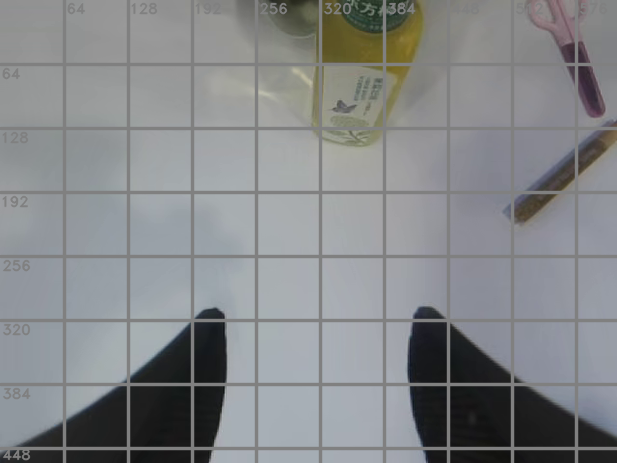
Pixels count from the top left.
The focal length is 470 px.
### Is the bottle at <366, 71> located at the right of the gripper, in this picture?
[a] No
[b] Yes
b

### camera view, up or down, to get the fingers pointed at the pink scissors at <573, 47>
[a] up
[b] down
a

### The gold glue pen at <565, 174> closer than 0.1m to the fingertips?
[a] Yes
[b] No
b

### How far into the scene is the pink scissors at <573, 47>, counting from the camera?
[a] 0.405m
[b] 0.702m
a

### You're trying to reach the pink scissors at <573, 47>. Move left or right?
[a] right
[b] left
a

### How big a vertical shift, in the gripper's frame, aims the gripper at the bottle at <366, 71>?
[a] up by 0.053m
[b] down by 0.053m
a

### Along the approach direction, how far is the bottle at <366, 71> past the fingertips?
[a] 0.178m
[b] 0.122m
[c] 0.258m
a

